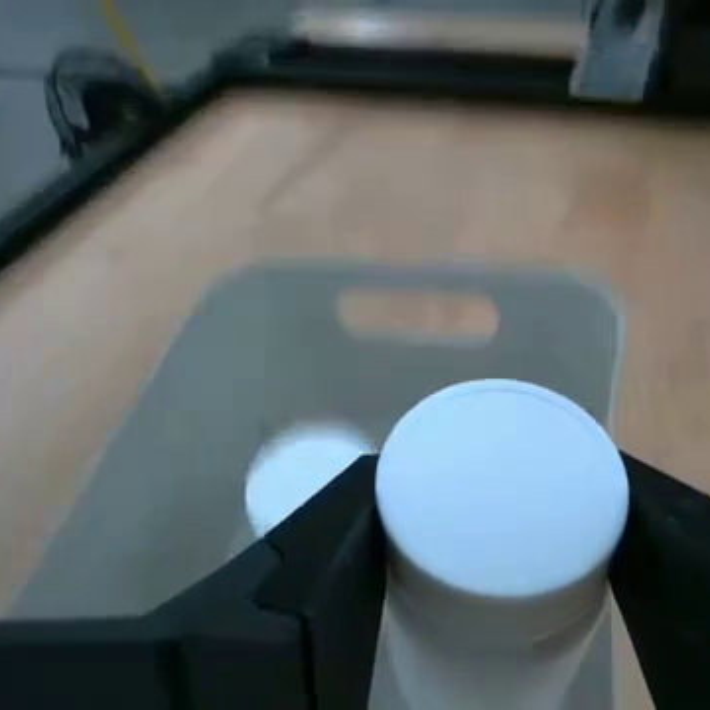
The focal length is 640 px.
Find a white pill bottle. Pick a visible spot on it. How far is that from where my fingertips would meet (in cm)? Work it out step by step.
Where the fingertips would meet: at (486, 473), depth ≈ 11.0 cm
White pill bottle: at (503, 482), depth ≈ 8.7 cm
Ahead = object depth - fingertip depth = 8.7 - 11.0 = -2.3 cm
Right of the fingertips ≈ 0.0 cm
Down from the fingertips ≈ -0.3 cm
Distance = sqrt(ahead^2 + right^2 + down^2) = sqrt((-2.3)^2 + 0.0^2 + (-0.3)^2) = 2.3 cm
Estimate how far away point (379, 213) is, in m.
0.374
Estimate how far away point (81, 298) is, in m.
0.340
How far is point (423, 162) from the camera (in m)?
0.411
